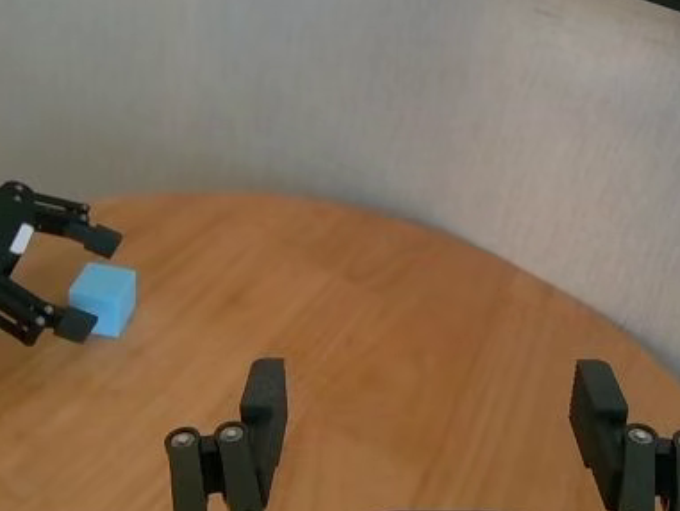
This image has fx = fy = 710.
From the viewpoint of this photo, the surface at [536, 322] is 529 mm away.
From the viewpoint of this photo, the surface at [257, 301] is 497 mm away.
From the viewpoint of this photo, the surface at [279, 488] is 376 mm away.
From the viewpoint of this photo, the surface at [466, 292] is 547 mm away.
From the viewpoint of this photo, the surface at [40, 286] is 472 mm away.
From the viewpoint of this photo, the surface at [311, 438] is 405 mm away.
The distance of the surface at [40, 286] from the surface at [311, 438] is about 208 mm.
The surface at [20, 190] lies at roughly 436 mm from the camera.
